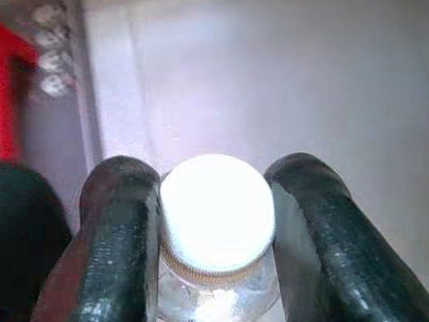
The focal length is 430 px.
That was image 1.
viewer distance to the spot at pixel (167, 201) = 8.8 cm.
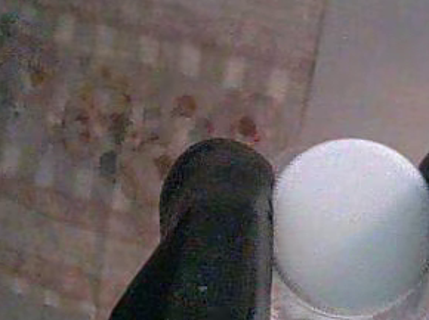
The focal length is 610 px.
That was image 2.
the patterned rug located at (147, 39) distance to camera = 68.9 cm.
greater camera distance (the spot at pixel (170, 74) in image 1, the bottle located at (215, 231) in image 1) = The spot at pixel (170, 74) in image 1.
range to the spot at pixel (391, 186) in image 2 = 9.0 cm.
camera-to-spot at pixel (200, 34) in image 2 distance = 66.5 cm.
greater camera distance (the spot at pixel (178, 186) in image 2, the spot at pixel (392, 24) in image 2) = The spot at pixel (392, 24) in image 2.
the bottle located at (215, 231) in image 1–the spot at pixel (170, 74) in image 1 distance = 76.0 cm.
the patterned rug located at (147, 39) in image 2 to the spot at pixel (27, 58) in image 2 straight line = 15.8 cm.
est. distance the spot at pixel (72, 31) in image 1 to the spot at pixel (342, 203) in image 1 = 88.8 cm.
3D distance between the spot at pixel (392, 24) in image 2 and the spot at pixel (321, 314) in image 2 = 54.4 cm.
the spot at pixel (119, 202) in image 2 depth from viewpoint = 74.5 cm.
